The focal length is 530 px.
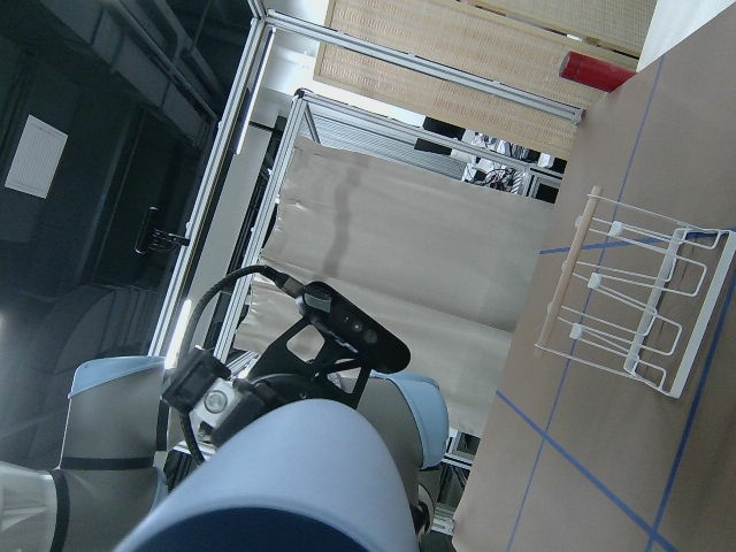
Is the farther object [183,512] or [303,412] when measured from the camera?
[303,412]

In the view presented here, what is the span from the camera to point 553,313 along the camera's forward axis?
0.748 metres

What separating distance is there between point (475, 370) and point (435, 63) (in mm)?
1117

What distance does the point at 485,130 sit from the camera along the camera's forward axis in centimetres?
196.0

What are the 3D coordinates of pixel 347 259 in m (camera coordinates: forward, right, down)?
(2.061, -0.080, -0.058)

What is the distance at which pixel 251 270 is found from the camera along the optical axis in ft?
1.245

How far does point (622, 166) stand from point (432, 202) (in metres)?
1.009

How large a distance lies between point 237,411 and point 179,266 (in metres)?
1.227

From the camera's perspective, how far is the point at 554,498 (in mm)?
952

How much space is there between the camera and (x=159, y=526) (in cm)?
11.5

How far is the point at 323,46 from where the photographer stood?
1.933 metres

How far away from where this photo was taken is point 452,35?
1836 mm

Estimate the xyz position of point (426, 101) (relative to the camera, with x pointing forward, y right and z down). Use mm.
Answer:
(1952, 212, -635)

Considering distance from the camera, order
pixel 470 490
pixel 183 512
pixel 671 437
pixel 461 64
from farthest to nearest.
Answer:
pixel 461 64 → pixel 470 490 → pixel 671 437 → pixel 183 512

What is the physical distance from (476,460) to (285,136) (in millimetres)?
1388

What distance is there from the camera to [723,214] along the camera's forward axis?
71.8 cm

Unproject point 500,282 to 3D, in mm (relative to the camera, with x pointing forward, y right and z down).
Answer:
(2035, 508, 31)

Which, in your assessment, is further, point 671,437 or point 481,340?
point 481,340

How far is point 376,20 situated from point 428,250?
33.14 inches

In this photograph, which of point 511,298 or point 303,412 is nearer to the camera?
point 303,412

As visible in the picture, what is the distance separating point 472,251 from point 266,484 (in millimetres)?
1975

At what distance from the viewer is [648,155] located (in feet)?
3.262

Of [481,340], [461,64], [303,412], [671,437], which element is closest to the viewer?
[303,412]
